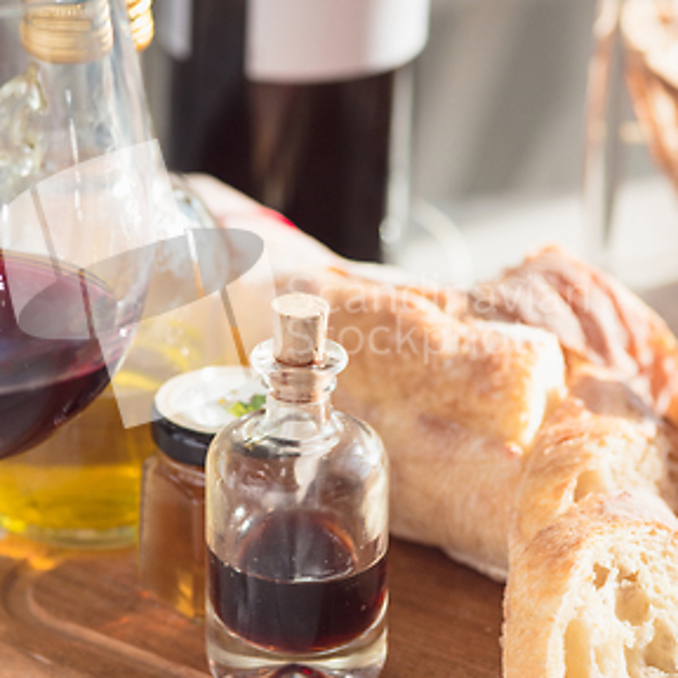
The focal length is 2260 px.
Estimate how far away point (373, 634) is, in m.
0.606
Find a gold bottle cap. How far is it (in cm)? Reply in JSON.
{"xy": [55, 17], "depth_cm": 50.6}
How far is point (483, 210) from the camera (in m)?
0.958
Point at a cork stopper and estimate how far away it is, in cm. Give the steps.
Location: (300, 328)
Endpoints: (297, 366), (302, 293)
Apparent size = √((302 − 297)² + (366 − 293)²) = 73 px
True size ≈ 1.9 cm
Distance = focal length × true size / apparent size = 2260 × 1.9 / 73 = 58.8 cm
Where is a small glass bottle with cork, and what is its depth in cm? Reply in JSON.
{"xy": [297, 530], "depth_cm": 59.6}
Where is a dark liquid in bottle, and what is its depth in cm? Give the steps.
Location: (297, 587)
Endpoints: (210, 580), (384, 594)
Apparent size = √((384 − 210)² + (594 − 580)²) = 175 px
True size ≈ 4.6 cm
Distance = focal length × true size / apparent size = 2260 × 4.6 / 175 = 59.4 cm
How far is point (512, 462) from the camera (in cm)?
65.7
